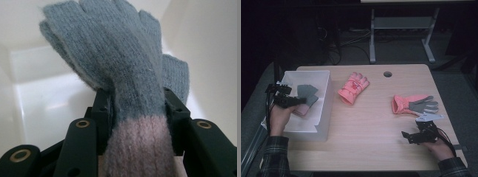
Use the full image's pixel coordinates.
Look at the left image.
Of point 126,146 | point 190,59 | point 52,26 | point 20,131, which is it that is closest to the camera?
point 126,146

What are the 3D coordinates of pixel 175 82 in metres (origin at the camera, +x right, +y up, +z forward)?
(0.045, 0.005, 0.128)

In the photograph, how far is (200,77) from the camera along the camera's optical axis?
20.5 centimetres

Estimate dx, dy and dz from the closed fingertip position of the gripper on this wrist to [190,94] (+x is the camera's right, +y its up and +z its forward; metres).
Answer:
(0.091, 0.000, 0.110)

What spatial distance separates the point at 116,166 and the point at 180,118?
1.43 inches

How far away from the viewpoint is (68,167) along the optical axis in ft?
0.159

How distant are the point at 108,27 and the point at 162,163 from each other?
0.259 feet

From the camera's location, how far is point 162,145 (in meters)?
0.071

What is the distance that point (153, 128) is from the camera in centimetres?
7.4

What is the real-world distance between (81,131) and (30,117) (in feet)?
0.459

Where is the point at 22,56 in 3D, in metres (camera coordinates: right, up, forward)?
(-0.121, 0.041, 0.203)

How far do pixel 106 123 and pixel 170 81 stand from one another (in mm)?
71

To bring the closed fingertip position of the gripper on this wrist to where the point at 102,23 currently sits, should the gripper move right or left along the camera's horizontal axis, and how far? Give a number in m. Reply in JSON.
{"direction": "left", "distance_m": 0.020}

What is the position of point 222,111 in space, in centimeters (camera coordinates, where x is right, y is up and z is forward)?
(12.5, -2.8, 19.1)

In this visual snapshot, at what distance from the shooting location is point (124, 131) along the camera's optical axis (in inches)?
2.92

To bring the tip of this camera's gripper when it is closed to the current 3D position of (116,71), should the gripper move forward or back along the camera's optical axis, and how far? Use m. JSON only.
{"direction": "back", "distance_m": 0.026}

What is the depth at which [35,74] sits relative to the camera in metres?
0.197

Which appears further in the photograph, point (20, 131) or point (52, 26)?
point (20, 131)

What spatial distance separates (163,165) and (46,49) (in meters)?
0.202

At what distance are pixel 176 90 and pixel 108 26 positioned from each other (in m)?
0.070

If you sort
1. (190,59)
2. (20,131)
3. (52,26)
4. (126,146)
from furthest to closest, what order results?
(190,59) > (20,131) > (52,26) > (126,146)

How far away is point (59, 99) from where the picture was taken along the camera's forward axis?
0.623ft

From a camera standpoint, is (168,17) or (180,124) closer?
(180,124)

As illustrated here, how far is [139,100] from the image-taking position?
7.9 cm

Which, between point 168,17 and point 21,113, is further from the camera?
point 168,17

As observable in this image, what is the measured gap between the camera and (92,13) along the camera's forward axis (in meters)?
0.105

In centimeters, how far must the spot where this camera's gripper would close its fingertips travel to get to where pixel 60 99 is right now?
11.0
